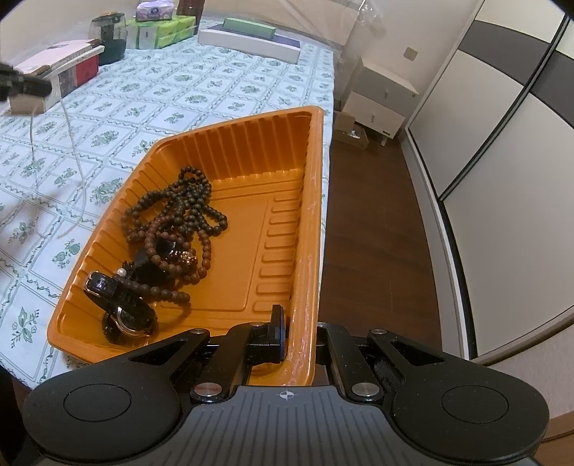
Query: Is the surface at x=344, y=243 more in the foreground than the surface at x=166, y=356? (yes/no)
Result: No.
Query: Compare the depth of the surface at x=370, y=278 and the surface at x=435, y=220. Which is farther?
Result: The surface at x=435, y=220.
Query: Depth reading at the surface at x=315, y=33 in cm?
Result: 133.3 cm.
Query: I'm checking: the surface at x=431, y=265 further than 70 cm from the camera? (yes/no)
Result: Yes.
